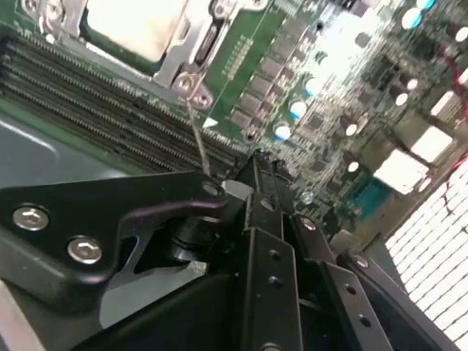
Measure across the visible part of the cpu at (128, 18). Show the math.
Physical size ≈ 4.3 cm
Edge pixels: (87, 18), (178, 18)
Size in the image = 178 - 87 = 91 px
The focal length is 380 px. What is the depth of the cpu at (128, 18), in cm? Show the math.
Depth = focal length * physical size / size in the image = 380 * 4.3 / 91 = 18.0 cm
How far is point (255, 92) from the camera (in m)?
0.194
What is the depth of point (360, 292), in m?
0.093
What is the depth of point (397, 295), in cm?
10.5
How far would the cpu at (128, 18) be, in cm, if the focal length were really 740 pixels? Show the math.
Depth = focal length * physical size / size in the image = 740 * 4.3 / 91 = 35.0 cm
